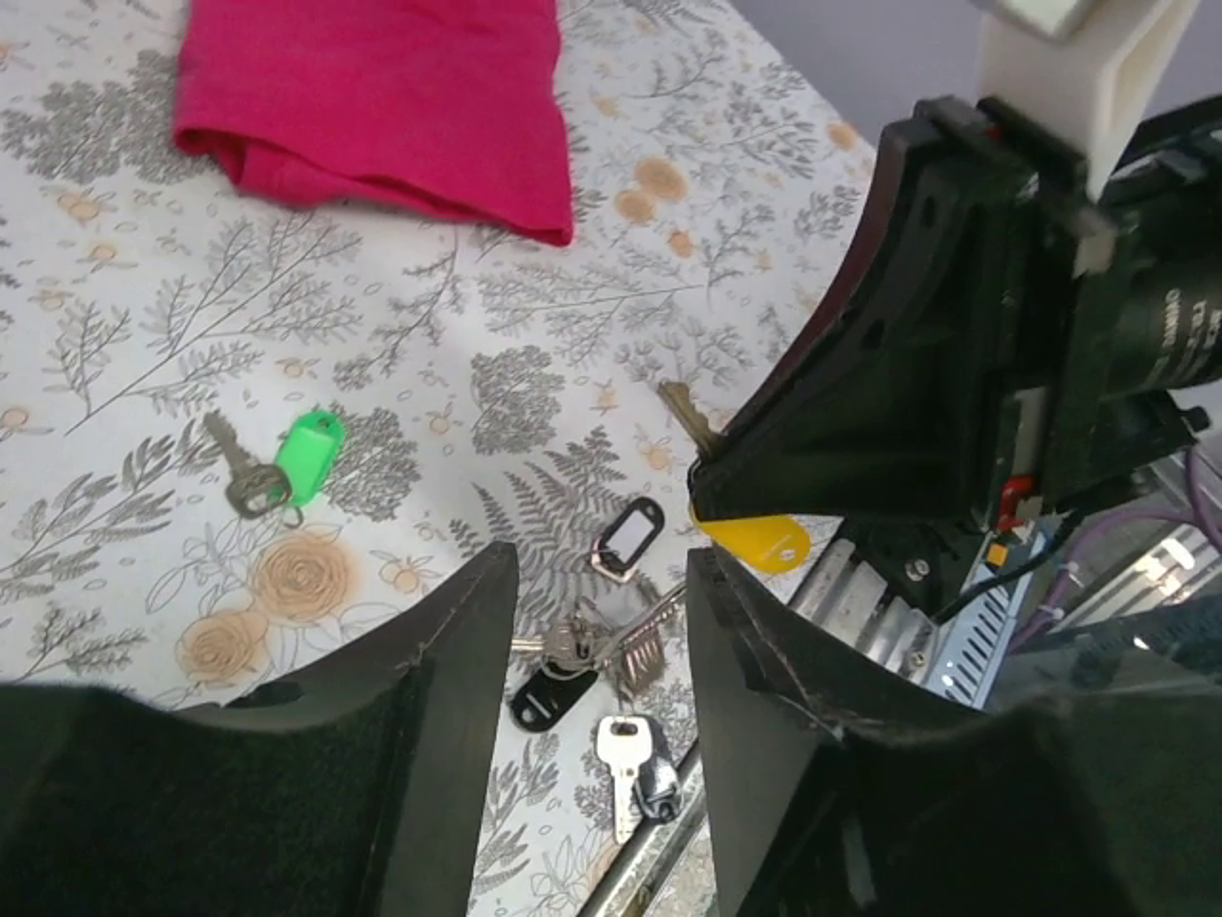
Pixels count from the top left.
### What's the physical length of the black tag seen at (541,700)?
Roughly 3.4 cm.

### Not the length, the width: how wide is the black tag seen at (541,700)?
Roughly 2.3 cm.

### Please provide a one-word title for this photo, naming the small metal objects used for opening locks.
Keys

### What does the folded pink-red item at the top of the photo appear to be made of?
It appears to be made of fabric.

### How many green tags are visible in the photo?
One green tag

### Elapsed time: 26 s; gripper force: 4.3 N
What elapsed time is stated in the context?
26 s

